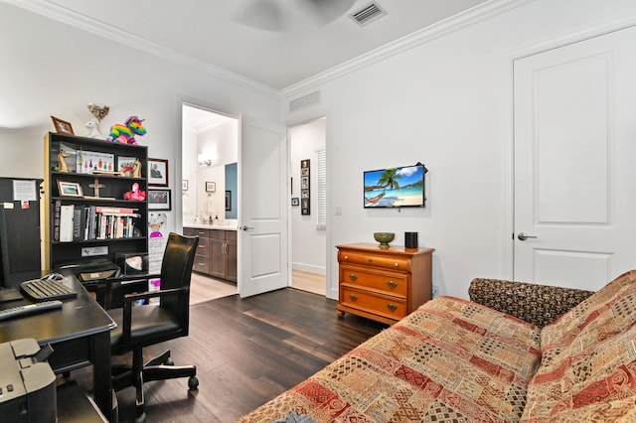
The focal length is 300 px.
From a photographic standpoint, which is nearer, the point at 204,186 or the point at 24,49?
the point at 24,49

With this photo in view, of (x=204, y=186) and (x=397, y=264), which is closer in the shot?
(x=397, y=264)

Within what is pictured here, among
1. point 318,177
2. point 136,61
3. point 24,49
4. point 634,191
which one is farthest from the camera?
point 318,177

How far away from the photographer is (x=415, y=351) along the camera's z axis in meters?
1.35

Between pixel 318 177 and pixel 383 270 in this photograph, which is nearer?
pixel 383 270

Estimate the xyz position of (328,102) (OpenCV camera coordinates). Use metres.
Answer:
(0.14, -1.48, 4.07)

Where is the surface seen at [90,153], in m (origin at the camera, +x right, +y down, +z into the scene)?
(-2.08, -0.53, 2.75)

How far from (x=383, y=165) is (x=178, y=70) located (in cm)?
268

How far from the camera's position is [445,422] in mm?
921

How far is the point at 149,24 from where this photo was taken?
2.96m

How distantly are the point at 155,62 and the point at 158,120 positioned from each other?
65 cm

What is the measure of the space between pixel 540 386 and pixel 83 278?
2.86 meters

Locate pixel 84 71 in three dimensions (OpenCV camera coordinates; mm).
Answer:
(-2264, -1356, 2916)

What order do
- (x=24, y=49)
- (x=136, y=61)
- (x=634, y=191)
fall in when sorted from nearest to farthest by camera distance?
(x=634, y=191) < (x=24, y=49) < (x=136, y=61)

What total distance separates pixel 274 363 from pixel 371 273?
1.27 meters

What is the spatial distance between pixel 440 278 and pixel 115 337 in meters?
2.77

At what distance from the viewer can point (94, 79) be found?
2.97m

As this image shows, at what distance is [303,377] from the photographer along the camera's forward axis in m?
2.13

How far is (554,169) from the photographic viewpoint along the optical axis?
2477 millimetres

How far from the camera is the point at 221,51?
3.47 meters

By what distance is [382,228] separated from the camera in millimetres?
3531

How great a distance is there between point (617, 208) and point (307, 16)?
2.90 m

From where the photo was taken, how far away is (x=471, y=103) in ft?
9.49
